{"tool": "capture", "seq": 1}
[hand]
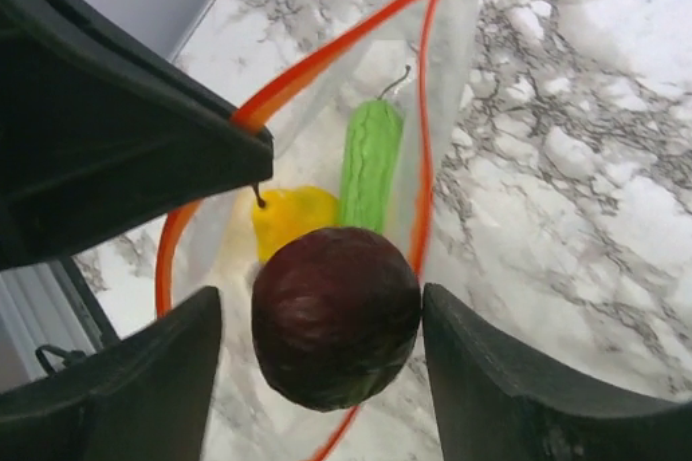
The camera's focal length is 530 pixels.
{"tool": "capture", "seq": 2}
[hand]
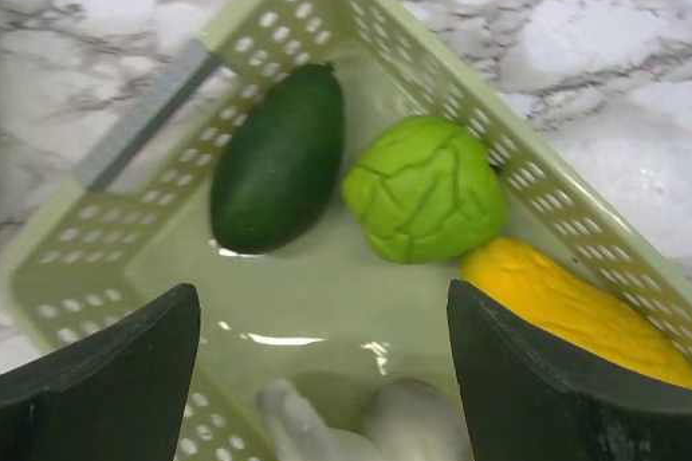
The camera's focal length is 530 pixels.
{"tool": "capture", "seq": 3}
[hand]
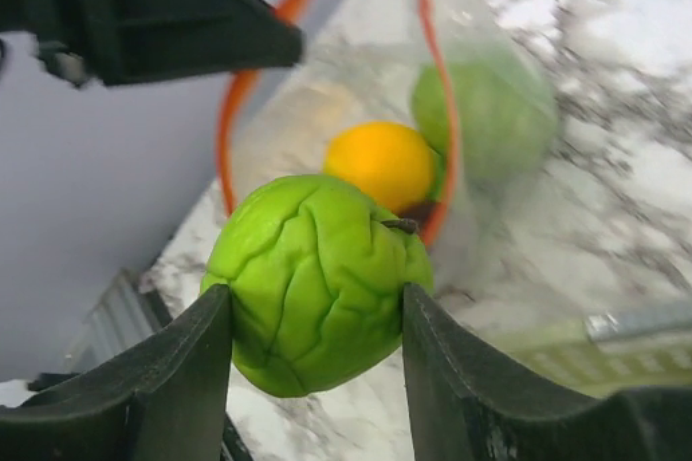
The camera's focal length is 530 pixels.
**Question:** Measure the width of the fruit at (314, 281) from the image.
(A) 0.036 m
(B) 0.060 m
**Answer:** B

